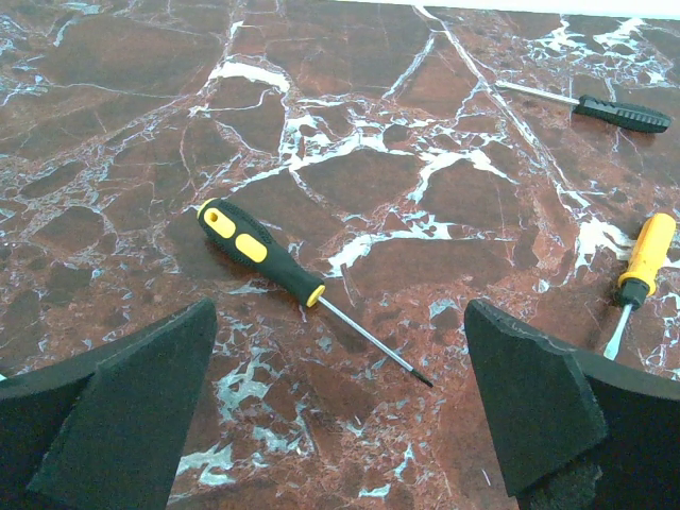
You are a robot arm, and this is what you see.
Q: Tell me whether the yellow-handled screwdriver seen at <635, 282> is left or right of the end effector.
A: It's right for the yellow-handled screwdriver seen at <635, 282>.
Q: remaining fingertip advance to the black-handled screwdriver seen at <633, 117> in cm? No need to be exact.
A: 22 cm more.
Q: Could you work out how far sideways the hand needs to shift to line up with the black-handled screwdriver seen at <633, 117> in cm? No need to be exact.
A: For the black-handled screwdriver seen at <633, 117>: 25 cm right.
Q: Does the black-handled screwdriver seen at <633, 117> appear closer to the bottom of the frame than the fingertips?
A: No.
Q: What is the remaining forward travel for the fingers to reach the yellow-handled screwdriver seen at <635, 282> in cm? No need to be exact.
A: 6 cm forward.
